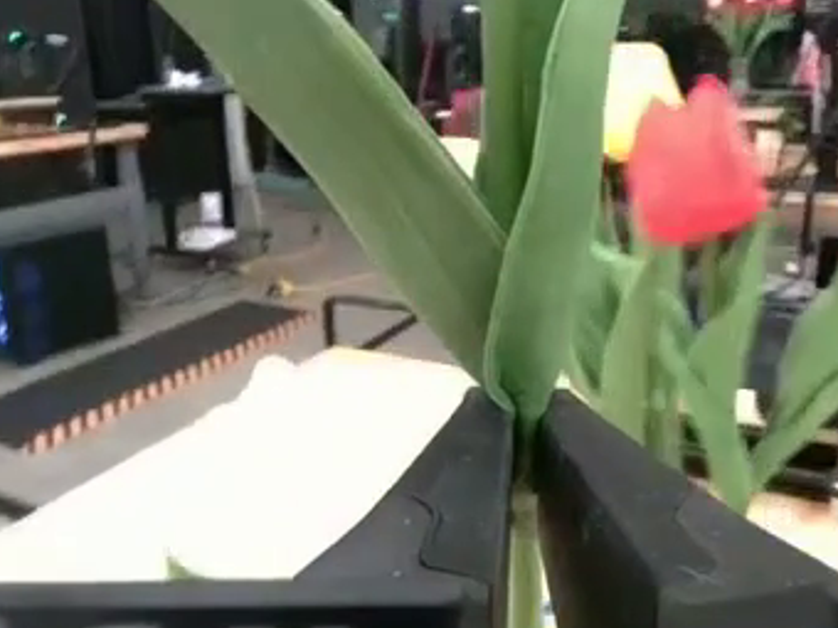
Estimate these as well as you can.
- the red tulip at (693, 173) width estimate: 3.4 centimetres
